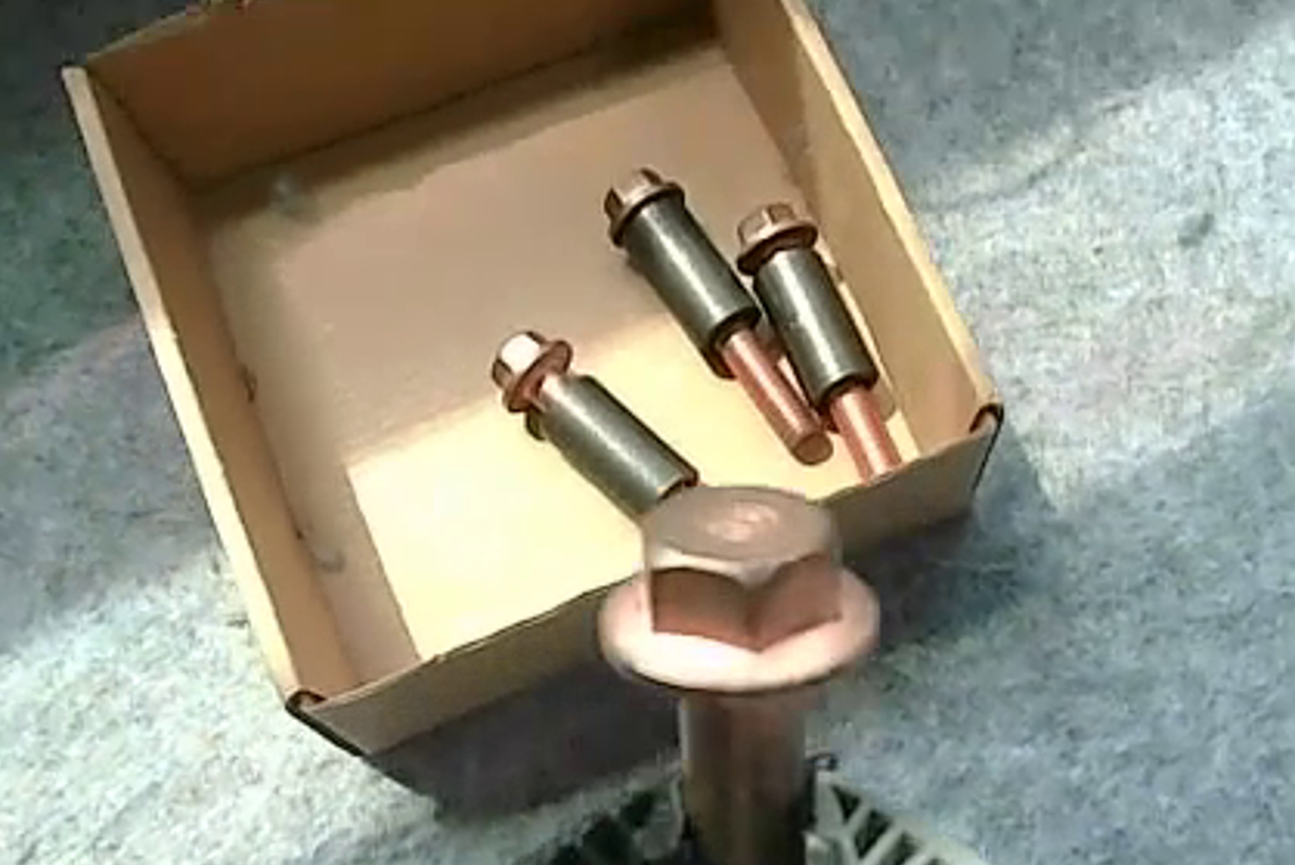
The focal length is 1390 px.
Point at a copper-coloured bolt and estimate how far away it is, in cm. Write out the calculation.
Pixel: (813, 317)
Opposite edges: (791, 355), (857, 322)
Apparent span = sqrt((857 - 791)^2 + (355 - 322)^2) = 74 px
Real span: about 1.7 cm
Depth = focal length * real span / apparent span = 1390 * 1.7 / 74 = 31.9 cm
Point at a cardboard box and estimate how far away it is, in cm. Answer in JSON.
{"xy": [357, 159], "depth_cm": 35.0}
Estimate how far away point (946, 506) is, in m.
0.320
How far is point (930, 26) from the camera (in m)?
0.364
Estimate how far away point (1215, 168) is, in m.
0.353
